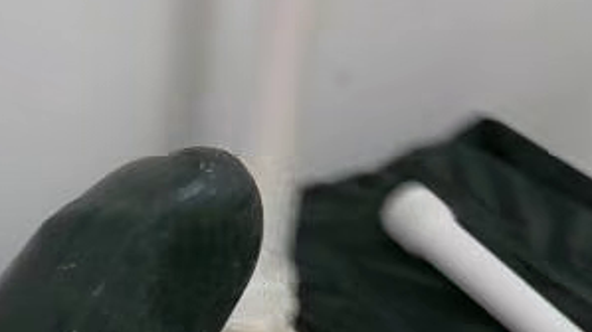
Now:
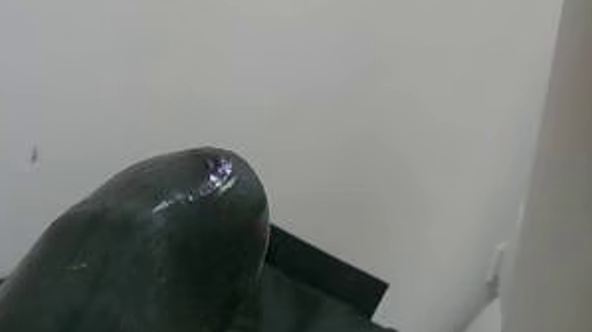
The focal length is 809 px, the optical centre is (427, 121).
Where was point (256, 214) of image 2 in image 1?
on the gripper
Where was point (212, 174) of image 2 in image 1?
on the gripper
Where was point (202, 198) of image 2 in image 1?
on the gripper
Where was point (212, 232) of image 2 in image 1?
on the gripper
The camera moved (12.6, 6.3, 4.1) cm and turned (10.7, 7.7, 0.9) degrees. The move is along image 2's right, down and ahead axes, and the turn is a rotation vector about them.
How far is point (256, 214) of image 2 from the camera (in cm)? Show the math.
In image 1: it moves with the camera, so can't triangulate
Estimated depth: about 9.3 cm
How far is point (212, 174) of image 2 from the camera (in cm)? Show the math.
In image 1: it moves with the camera, so can't triangulate
Estimated depth: about 8.7 cm
